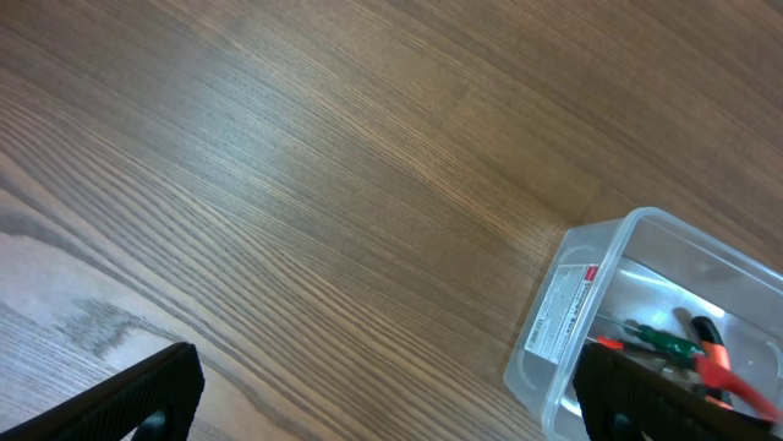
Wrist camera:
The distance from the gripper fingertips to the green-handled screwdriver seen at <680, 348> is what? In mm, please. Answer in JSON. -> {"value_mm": 389}
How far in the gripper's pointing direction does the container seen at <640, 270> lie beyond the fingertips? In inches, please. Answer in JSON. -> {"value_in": 10.0}
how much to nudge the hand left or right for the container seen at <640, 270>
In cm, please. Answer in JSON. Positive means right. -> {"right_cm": 24.2}
